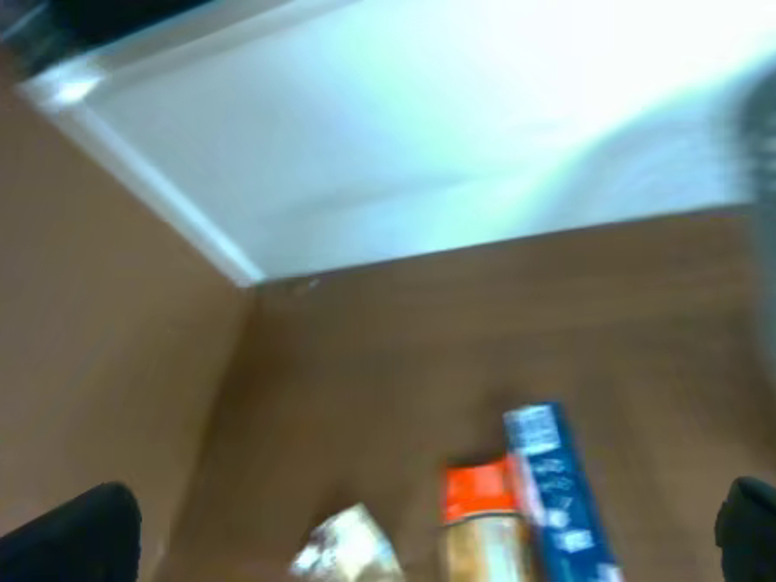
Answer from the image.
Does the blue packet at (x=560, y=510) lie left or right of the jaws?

right

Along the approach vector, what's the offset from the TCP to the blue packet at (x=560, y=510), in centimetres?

28.9

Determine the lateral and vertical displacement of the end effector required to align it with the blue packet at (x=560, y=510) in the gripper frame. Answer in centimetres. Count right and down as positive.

(9.7, 29.3)

